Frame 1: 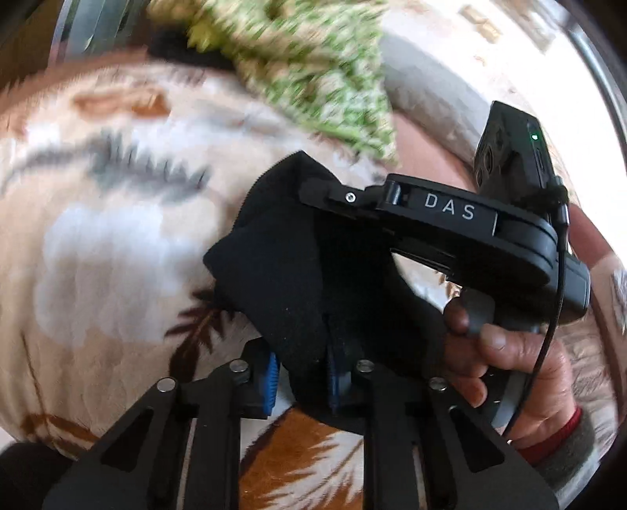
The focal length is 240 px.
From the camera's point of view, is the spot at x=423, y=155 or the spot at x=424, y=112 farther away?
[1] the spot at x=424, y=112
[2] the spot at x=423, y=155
2
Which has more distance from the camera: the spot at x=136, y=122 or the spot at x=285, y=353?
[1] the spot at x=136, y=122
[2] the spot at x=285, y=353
1
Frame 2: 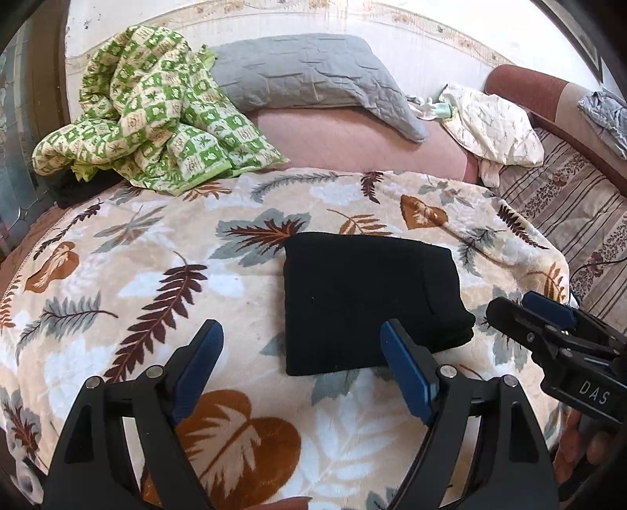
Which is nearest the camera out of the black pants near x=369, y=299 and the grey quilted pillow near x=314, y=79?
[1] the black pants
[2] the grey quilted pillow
1
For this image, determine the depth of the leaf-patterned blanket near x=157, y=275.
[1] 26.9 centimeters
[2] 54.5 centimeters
1
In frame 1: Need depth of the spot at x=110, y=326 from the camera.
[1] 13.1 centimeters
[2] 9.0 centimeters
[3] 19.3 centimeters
2
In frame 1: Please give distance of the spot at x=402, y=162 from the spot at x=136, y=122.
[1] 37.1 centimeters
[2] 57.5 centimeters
2
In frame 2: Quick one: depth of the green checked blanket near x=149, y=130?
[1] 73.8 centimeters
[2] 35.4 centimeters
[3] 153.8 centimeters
2
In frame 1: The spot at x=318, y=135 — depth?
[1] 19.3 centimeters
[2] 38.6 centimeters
2
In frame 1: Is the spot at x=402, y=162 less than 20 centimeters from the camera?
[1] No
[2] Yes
1
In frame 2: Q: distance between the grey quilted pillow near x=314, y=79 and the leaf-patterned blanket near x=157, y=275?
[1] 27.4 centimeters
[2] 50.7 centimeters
2
